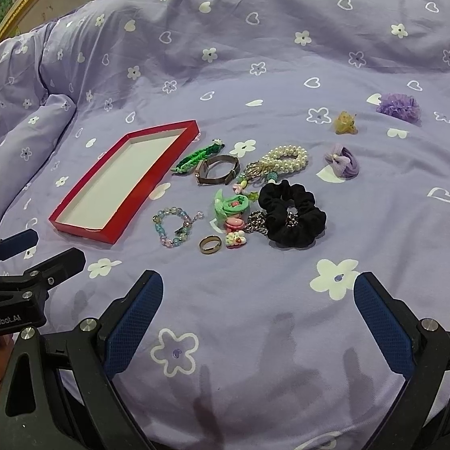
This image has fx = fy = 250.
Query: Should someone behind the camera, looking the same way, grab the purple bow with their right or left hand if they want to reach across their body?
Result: left
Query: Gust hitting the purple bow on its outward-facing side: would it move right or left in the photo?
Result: left
